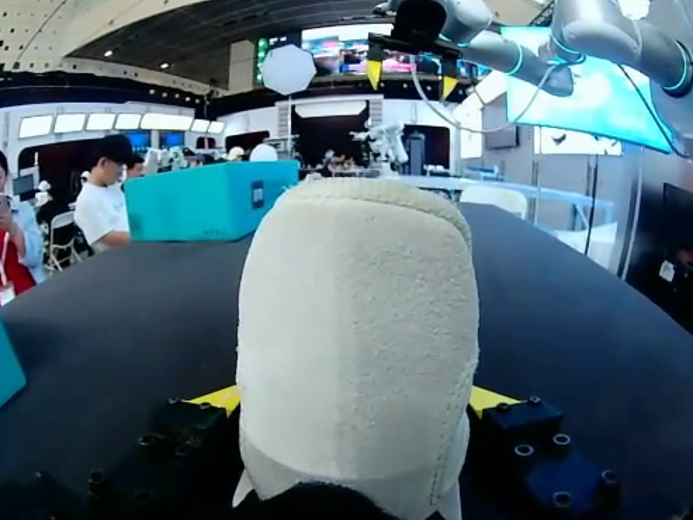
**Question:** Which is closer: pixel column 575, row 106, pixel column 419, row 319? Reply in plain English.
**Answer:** Pixel column 419, row 319 is closer to the camera.

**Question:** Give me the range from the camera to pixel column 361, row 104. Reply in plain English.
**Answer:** Roughly 6.37 meters.

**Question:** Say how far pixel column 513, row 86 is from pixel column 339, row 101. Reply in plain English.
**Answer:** I'd say 5.92 meters.

